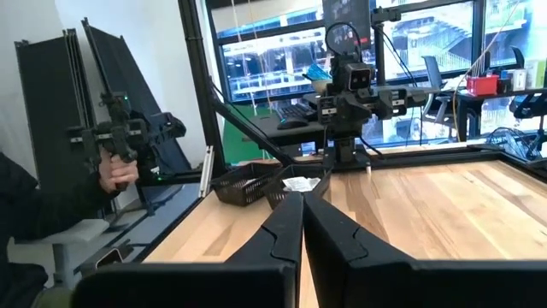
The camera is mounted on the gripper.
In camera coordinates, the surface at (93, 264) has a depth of 1.2 feet.
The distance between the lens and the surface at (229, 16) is 10.9 feet.
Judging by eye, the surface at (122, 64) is 8.3 feet from the camera.
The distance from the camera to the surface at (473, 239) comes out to 1.3 feet.
